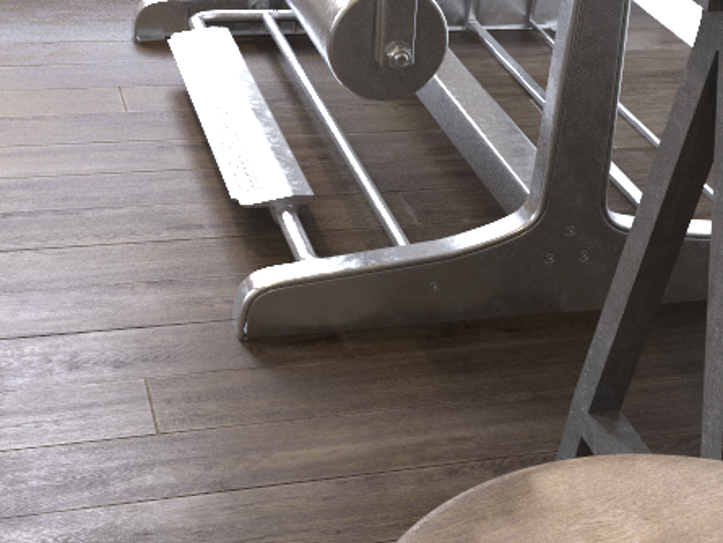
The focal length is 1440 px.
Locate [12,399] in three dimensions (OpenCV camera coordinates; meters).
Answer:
(-0.38, 0.14, 1.60)

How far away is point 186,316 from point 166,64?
2.80 ft

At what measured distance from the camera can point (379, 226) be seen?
2.02 metres

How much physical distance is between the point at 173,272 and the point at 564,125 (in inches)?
21.3

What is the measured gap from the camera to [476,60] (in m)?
2.63

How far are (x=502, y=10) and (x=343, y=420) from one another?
1.39 meters

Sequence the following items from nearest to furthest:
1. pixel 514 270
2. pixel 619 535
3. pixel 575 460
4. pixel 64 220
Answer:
1. pixel 619 535
2. pixel 575 460
3. pixel 514 270
4. pixel 64 220

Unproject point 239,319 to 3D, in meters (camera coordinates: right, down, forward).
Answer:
(-0.14, 0.06, 1.72)

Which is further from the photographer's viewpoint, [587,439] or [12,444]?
[12,444]

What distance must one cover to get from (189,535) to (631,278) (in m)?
0.52

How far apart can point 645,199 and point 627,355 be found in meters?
0.17

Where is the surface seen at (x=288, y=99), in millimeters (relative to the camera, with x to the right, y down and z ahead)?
(-122, -287, 2408)

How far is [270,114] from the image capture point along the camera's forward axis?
2.14 meters

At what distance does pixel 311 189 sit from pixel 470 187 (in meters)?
0.32

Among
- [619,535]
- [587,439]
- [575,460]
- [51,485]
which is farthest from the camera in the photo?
[51,485]

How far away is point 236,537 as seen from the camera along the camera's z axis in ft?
4.65

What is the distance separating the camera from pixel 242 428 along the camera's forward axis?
62.1 inches

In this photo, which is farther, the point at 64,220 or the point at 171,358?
the point at 64,220

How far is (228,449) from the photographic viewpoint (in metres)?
1.54

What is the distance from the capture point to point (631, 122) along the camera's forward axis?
2.39 m

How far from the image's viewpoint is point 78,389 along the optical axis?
1.62 metres

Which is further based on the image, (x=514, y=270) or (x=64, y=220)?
(x=64, y=220)

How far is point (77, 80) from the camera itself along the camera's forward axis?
95.2 inches
